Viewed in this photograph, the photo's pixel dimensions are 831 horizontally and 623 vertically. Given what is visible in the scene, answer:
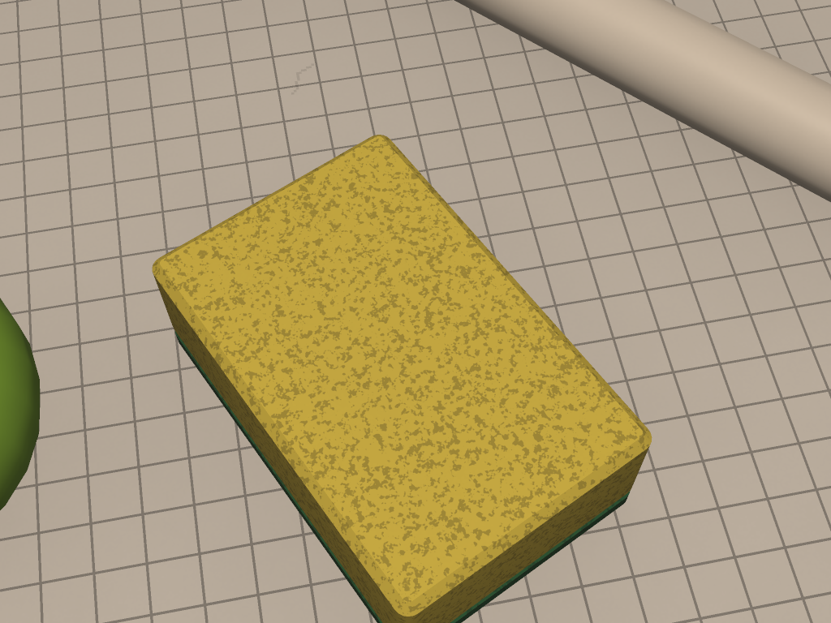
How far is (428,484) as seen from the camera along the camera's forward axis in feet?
0.746

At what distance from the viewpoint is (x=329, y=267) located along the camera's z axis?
251 millimetres

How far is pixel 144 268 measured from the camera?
0.955 ft

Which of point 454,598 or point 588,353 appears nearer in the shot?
point 454,598

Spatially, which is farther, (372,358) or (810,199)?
(810,199)

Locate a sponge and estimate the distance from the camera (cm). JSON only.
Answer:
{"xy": [401, 385], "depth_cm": 23.8}

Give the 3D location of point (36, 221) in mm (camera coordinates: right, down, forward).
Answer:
(-94, -22, 298)

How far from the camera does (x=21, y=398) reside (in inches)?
9.19

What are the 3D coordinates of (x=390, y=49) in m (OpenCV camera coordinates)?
(-0.007, -0.071, 0.325)

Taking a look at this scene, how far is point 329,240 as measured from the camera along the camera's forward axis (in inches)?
10.02

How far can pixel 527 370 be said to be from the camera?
0.239 m

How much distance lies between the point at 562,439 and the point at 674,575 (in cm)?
4.6

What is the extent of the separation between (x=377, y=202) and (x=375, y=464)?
2.39 inches

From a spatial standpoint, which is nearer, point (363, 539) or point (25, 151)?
point (363, 539)

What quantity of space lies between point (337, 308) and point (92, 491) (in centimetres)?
7.0

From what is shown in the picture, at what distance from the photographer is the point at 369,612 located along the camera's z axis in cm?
25.0

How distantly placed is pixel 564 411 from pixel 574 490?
0.016 meters

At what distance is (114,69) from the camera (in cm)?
32.2
